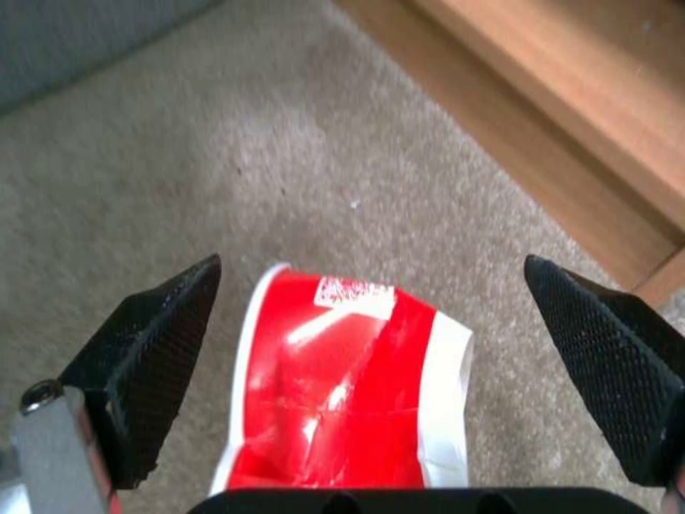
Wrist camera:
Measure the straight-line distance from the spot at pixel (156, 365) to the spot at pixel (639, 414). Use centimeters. Roughly 10.8 cm.
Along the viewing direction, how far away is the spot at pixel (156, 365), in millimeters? Roughly 79 mm.
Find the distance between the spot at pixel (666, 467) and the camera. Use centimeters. Roughly 7.2 cm.
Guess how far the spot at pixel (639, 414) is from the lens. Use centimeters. Roughly 7.5 cm.
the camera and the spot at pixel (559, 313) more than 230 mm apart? No.
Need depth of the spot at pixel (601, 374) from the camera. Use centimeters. Roughly 8.5 cm.
